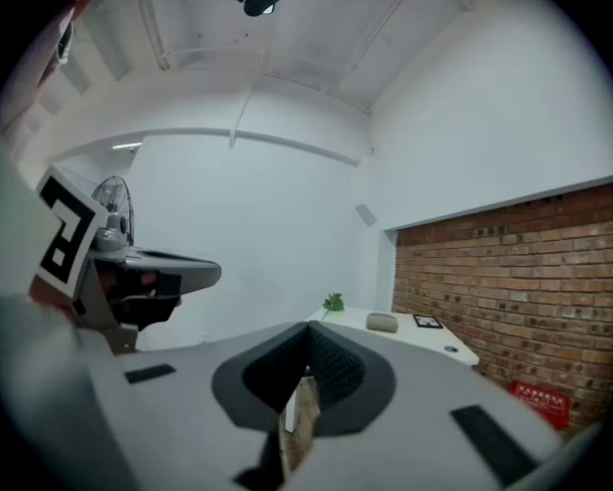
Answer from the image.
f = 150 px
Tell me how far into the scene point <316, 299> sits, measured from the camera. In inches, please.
48.4 in

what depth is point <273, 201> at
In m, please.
1.204 m

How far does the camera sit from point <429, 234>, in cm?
97.1 cm

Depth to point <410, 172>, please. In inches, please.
39.3 in

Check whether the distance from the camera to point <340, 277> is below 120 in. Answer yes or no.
Yes

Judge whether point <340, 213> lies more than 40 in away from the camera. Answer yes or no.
Yes

